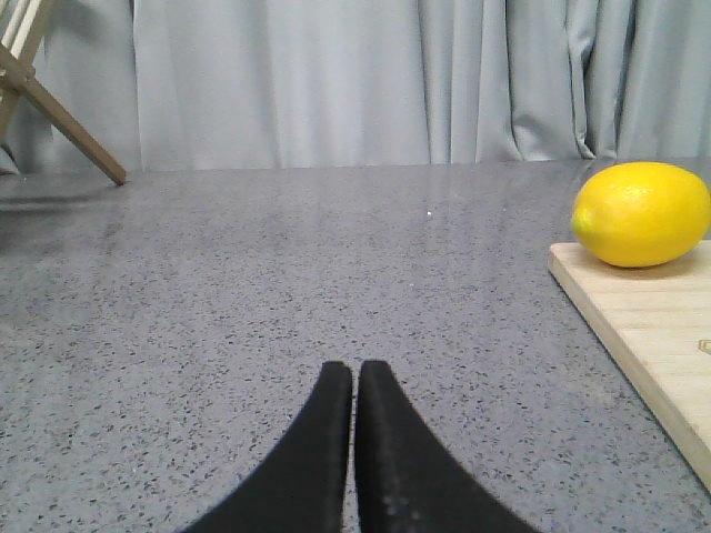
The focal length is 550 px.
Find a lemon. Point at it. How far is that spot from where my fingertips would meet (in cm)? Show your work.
Where the fingertips would meet: at (354, 400), depth ≈ 11.6 cm
Lemon: at (642, 211), depth ≈ 31.6 cm
Forward = object depth - fingertip depth = 31.6 - 11.6 = 20.0 cm
Right of the fingertips ≈ 16.4 cm
Down from the fingertips ≈ -5.2 cm
Total distance = √(forward² + right² + down²) = √(20.0² + 16.4² + (-5.2)²) = 26.4 cm
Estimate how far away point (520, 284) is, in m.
0.376
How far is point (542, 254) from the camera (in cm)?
42.3
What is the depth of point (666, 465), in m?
0.220
